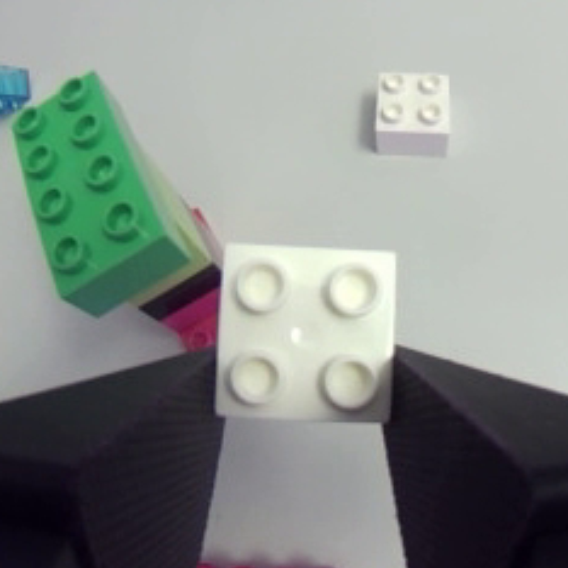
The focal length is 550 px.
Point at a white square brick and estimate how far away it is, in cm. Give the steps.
Pixel: (309, 299)
Opposite edges: (220, 329), (392, 338)
Size in pixels = sqrt((392 - 220)^2 + (338 - 329)^2) = 172 px
True size ≈ 3.1 cm
Distance from the camera = focal length * true size / size in pixels = 550 * 3.1 / 172 = 9.9 cm
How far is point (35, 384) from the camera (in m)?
0.222
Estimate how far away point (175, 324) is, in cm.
20.2
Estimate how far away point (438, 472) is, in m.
0.070
